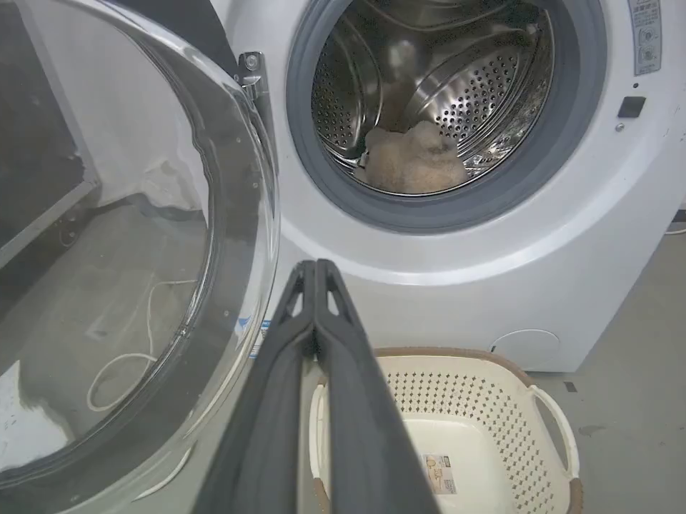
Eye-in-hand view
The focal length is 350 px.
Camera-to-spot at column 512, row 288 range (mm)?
524 mm

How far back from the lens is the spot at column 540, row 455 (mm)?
455 mm

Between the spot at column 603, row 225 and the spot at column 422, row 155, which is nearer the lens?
The spot at column 603, row 225

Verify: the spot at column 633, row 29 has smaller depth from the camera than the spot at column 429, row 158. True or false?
True

